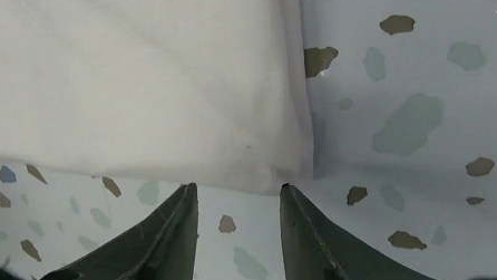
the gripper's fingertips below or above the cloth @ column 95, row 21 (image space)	below
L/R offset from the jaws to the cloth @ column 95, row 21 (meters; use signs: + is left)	0.058
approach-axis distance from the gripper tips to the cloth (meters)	0.068
